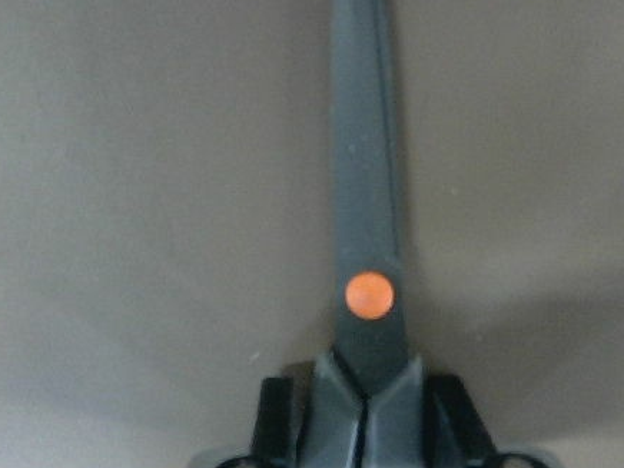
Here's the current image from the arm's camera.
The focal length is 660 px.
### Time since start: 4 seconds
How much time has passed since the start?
4 seconds

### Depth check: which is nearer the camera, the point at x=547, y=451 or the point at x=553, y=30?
point at x=553, y=30

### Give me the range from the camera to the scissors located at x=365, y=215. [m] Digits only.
0.144

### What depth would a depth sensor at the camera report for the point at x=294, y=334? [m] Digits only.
0.156

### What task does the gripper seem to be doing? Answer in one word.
Grasping

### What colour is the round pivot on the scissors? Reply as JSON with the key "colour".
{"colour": "orange"}

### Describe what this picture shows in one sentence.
A gripper at the bottom edge is at a pair of dark grey scissors with an orange pivot, lying on a plain greyish-brown surface.

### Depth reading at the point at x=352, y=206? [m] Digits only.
0.144

